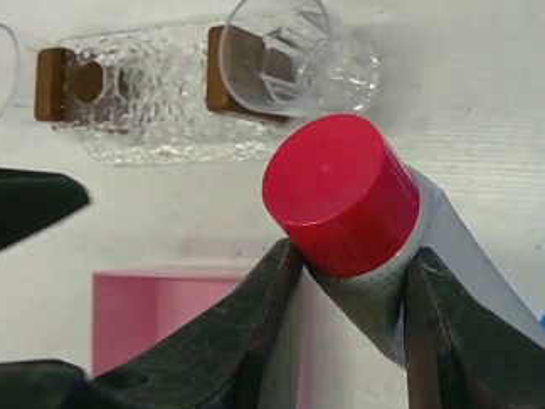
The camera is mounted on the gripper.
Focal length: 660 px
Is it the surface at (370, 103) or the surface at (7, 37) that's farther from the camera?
I think the surface at (7, 37).
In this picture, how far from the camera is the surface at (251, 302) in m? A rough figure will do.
The depth is 0.10 m.
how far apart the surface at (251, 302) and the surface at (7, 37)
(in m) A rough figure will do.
Best guess: 0.55 m.
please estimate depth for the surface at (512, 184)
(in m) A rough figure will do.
Estimated at 0.42 m.
